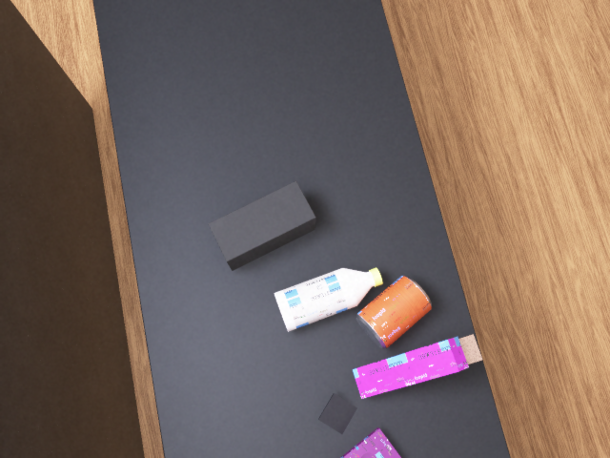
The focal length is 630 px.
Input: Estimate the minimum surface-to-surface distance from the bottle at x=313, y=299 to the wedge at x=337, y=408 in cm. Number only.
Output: 12
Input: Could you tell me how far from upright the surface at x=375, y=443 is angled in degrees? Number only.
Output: 90
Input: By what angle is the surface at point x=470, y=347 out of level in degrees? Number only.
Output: 0
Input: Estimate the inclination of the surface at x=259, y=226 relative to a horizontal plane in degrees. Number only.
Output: 0
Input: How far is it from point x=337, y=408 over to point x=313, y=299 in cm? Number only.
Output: 19
